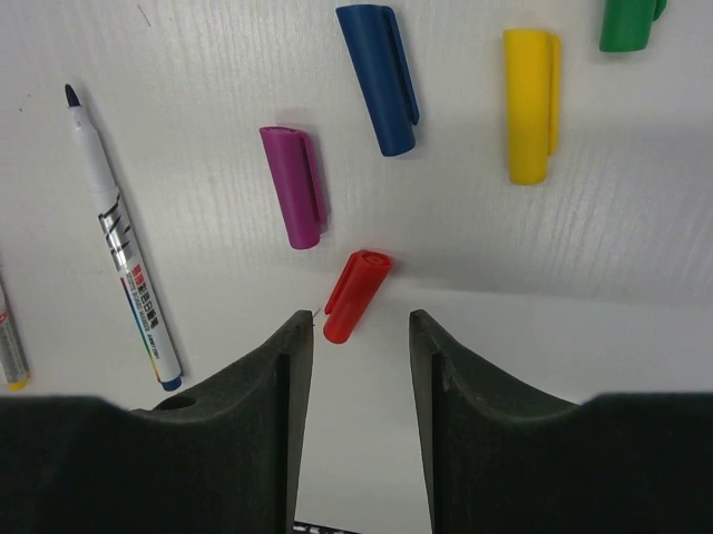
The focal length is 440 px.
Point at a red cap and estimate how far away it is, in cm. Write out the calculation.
Position in the image: (368, 267)
Edges: (336, 285), (368, 304)
Size in pixels = √((368 − 336)² + (304 − 285)²) = 37 px
Actual size ≈ 1.4 cm
Distance from the camera = focal length × actual size ÷ size in pixels = 440 × 1.4 ÷ 37 = 16.6 cm
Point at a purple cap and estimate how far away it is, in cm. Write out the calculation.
Position in the image: (287, 145)
Edges: (283, 127), (314, 244)
Size in pixels = √((314 − 283)² + (244 − 127)²) = 121 px
Actual size ≈ 4.0 cm
Distance from the camera = focal length × actual size ÷ size in pixels = 440 × 4.0 ÷ 121 = 14.5 cm
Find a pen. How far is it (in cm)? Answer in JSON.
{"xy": [115, 223], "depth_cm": 16.4}
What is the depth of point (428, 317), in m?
0.136
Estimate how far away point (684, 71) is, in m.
0.113
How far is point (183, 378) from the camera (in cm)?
21.2
